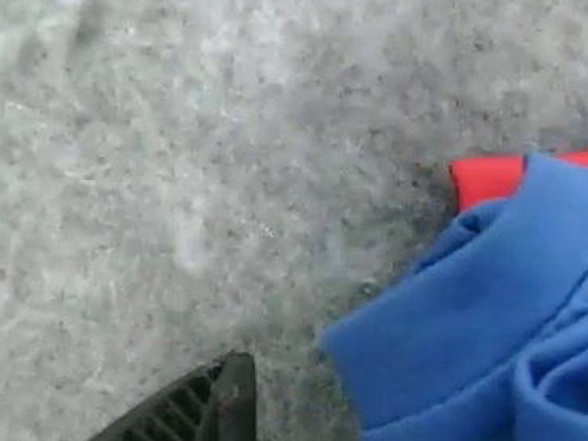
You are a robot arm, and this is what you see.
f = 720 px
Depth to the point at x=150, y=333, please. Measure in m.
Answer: 0.127
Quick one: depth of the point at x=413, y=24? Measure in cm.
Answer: 14.2
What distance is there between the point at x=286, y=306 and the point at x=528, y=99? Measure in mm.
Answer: 67
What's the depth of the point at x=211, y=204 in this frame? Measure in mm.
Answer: 130
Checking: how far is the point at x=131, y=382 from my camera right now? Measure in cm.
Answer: 12.6
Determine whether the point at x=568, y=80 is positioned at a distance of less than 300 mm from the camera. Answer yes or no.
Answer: Yes.
